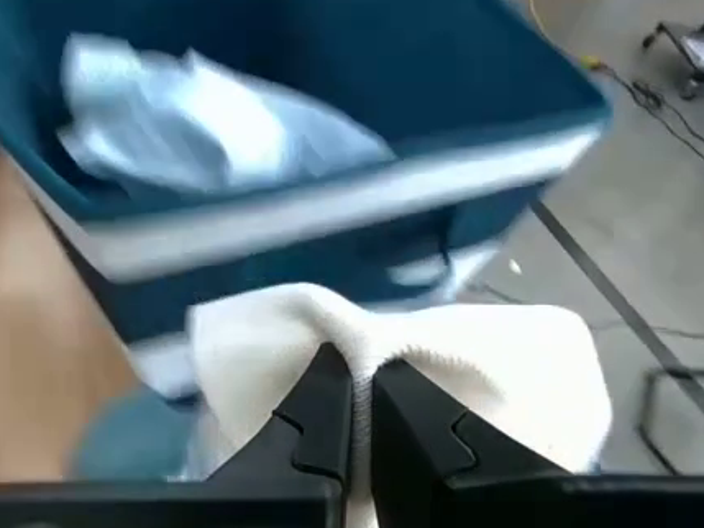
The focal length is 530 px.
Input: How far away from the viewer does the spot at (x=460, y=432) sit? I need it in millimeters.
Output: 69 millimeters.
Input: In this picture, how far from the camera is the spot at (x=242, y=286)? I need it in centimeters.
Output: 23 centimeters.
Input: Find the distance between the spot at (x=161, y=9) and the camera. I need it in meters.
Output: 0.44 meters.
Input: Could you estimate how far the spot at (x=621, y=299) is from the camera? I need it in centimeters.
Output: 170 centimeters.
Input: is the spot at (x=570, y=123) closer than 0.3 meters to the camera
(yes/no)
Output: Yes.
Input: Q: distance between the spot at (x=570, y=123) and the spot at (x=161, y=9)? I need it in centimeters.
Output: 37 centimeters.
